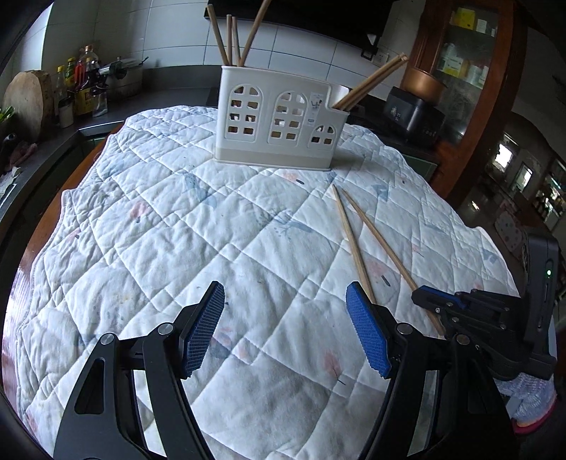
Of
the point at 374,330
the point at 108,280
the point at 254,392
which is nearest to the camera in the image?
the point at 374,330

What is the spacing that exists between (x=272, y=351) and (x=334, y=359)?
0.155 feet

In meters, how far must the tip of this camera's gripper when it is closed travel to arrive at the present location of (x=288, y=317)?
0.046

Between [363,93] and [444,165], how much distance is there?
979 millimetres

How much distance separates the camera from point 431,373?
13.2 cm

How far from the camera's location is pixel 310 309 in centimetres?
16.9

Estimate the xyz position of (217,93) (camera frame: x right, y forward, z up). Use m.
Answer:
(-0.281, 0.742, 0.554)

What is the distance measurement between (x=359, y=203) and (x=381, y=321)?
244 mm

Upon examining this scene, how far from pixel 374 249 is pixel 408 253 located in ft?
0.185

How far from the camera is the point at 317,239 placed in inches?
9.01

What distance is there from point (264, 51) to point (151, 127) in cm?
79.9

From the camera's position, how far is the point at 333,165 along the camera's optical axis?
0.374 metres

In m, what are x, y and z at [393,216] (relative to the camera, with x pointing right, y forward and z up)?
(0.163, 0.300, 0.018)

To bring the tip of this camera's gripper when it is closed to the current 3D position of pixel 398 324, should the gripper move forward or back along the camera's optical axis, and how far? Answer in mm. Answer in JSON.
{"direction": "back", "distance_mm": 56}

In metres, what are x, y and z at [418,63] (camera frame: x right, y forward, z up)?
(0.815, 0.855, 1.011)

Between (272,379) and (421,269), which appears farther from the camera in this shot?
(421,269)

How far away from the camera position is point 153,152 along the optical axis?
0.968ft

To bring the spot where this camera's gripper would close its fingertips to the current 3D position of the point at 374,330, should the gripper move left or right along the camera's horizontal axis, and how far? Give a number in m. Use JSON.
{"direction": "right", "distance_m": 0.036}

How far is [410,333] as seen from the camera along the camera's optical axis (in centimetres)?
6.8

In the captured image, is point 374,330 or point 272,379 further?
point 272,379

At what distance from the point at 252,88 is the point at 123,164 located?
0.738ft

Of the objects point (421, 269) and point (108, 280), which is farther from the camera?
point (421, 269)

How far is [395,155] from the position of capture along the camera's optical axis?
1.698 feet

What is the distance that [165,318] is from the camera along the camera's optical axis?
13.5 centimetres

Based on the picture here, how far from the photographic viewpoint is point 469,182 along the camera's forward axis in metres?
0.867

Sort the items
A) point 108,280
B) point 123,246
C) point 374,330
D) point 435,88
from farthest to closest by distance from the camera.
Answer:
point 435,88 → point 123,246 → point 108,280 → point 374,330

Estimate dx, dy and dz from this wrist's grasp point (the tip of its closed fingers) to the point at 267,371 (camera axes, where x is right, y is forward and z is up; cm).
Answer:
(-1.2, -0.4, -6.3)
